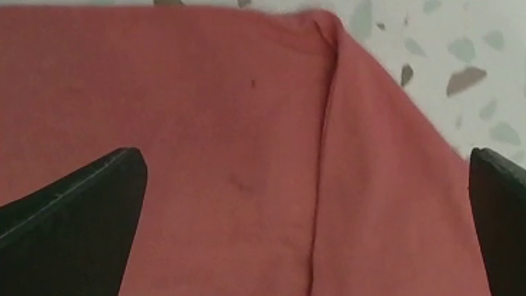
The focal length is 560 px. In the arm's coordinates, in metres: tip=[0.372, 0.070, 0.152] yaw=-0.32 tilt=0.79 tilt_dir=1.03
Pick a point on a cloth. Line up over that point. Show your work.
Cloth: pixel (305, 270)
Going straight down, the gripper lands at: (254, 94)
Gap right in the image ≈ 0.026 m
Gap up in the image ≈ -0.099 m
Image right, in the arm's axes = (cos(yaw), sin(yaw)) = (cos(-0.32), sin(-0.32)) = (0.949, -0.315)
Image up, in the arm's axes = (-sin(yaw), cos(yaw)) = (0.315, 0.949)
Move = gap right × image right + gap up × image up = 0.026 × (0.949, -0.315) + (-0.099) × (0.315, 0.949) = (-0.007, -0.102) m
New position = tip + move = (0.372, 0.070) + (-0.007, -0.102) = (0.365, -0.032) m
Distance to move = √((-0.007)² + (-0.102)²) = 0.102 m
Lined up to begin with (within 0.02 m)? 0.102 ≥ 0.02, so no
